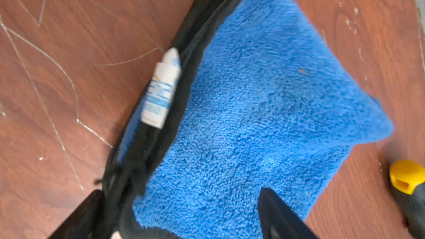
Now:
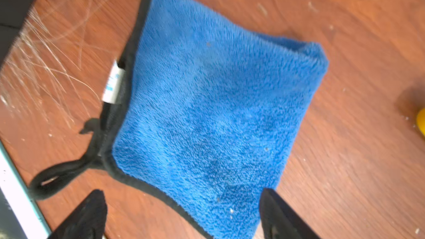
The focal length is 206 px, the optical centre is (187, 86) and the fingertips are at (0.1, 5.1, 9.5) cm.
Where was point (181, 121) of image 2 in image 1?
[226, 153]
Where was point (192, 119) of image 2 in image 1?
[240, 152]
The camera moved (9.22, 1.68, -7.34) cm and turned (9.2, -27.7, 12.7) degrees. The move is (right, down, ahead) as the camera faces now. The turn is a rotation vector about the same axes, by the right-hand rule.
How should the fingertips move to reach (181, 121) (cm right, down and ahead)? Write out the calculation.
Match in image 1: (226, 153)
Lens distortion: small
Corrected for the turn = (226, 153) rotated by (-9.2, 27.7, -12.7) degrees = (385, 190)
Shift in x = 385 − 181 = 204 px
Pixels from centre = 385 − 187 = 198 px
Depth = (focal length × move right − pixels from centre × move ahead) / shift = (206 × 9.22 − 198 × (-7.34)) / 204 = (1899.32 − (-1453.32)) / 204 = 3352.64 / 204 = 16.4 cm
Right of the camera ≈ -0.4 cm
Down from the camera ≈ 2.6 cm
From the fingertips = (right, down, depth) − fingertips = (-0.4, 2.6, 16.4) − (0.1, 5.1, 9.5) = (-0.5, -2.5, 6.9) cm
Between the fingers? no
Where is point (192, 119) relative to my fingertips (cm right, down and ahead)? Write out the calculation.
Match in image 1: (240, 152)
Lens distortion: small
Corrected for the turn = (240, 152) rotated by (-9.2, 27.7, -12.7) degrees = (411, 188)
Shift in x = 411 − 192 = 219 px
Pixels from centre = 411 − 187 = 224 px
Depth = (focal length × move right − pixels from centre × move ahead) / shift = (206 × 9.22 − 224 × (-7.34)) / 219 = (1899.32 − (-1644.16)) / 219 = 3543.48 / 219 = 16.2 cm
Right of the camera ≈ 0.4 cm
Down from the camera ≈ 2.4 cm
From the fingertips = (right, down, depth) − fingertips = (0.4, 2.4, 16.2) − (0.1, 5.1, 9.5) = (0.3, -2.7, 6.7) cm
Between the fingers? no
